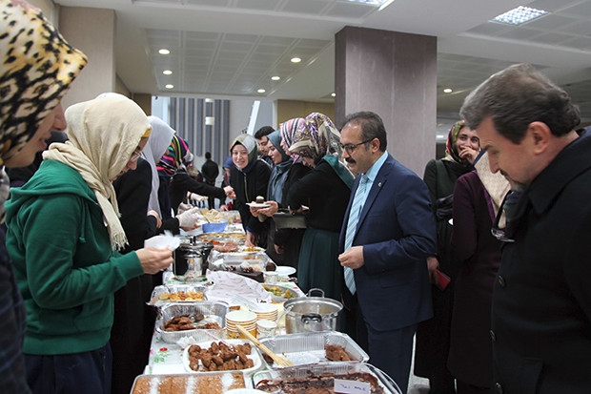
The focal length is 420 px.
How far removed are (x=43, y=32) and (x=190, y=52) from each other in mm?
6546

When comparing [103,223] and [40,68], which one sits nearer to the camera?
[40,68]

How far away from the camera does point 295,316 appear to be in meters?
1.60

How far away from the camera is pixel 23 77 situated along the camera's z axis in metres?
0.66

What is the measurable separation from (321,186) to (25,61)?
1.91m

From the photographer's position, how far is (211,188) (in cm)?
451

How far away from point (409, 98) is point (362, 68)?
0.82 meters

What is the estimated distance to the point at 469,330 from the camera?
6.73 feet

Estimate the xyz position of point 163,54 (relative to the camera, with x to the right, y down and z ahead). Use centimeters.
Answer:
(-216, -233, 696)

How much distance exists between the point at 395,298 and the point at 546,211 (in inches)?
39.6

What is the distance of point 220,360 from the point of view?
1.36 m

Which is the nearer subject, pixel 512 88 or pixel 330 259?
pixel 512 88

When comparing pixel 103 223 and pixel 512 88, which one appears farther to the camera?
pixel 103 223

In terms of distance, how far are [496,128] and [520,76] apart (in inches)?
5.1

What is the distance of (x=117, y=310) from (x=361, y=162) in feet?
4.34

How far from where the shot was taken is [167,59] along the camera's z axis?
7242 millimetres

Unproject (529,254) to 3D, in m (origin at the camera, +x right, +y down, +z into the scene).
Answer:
(0.56, 0.14, 1.01)

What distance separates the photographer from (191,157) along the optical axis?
6359 mm

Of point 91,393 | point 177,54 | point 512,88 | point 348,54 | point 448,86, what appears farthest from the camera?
point 448,86

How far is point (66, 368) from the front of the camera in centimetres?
125

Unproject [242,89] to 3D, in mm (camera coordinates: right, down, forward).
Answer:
(-1193, -2428, 9578)

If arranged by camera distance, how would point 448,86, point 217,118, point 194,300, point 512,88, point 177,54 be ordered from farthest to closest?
point 217,118
point 448,86
point 177,54
point 194,300
point 512,88

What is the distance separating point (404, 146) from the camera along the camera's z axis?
5949mm
